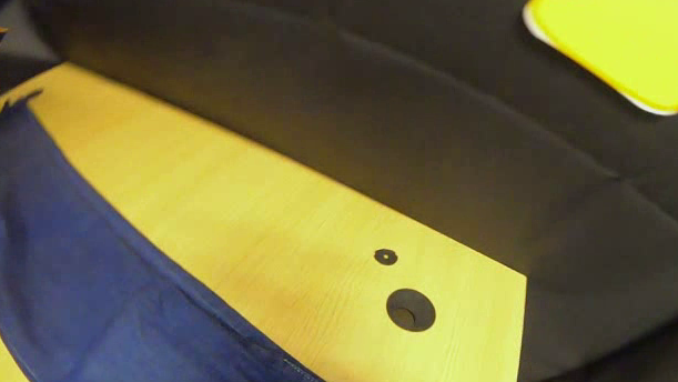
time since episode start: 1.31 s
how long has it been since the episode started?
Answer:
1.31 s
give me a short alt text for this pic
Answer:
blue fabric on a pale wood-grain surface
What's the range from the camera to the pale wood-grain bench located at <292, 224> (cm)? No need to be exact.
Answer:
38cm
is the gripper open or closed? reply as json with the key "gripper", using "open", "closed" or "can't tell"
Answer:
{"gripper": "can't tell"}
How far into the scene is point <481, 93>, counting from the camera (cm)? No need to be exact.
Answer:
25cm
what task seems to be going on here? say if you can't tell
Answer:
can't really tell, maybe handling blue fabric
Estimate the distance between the camera and point <456, 51>. Report lengths in cm. No need to be exact.
Answer:
24cm
